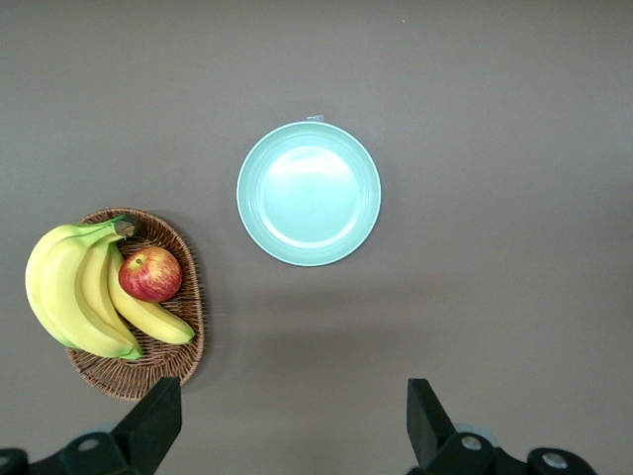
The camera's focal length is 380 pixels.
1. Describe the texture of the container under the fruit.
Woven brown wicker
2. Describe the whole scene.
A bunch of bananas and a red apple sit in a round brown woven basket on the left of a plain grey surface. An empty mint-green plate lies near the upper middle. Two black gripper fingers reach in from the bottom edge.
3. Tell me how far into the scene pixel x=164, y=410 sits, measured from the camera.
13.5 cm
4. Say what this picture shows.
The picture shows a basket of bananas with an apple and an empty mint-green plate on a grey surface, with black gripper fingers at the bottom.
5. The bananas @ x=77, y=292 or pixel x=533, y=264: which one is nearer the camera?
The bananas @ x=77, y=292
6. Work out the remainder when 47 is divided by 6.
The remainder is 5.
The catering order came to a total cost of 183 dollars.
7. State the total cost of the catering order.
The catering order cost 183 dollars.
8. How far does pixel x=552, y=216 lie from the point of view of this shot?
54.7 cm
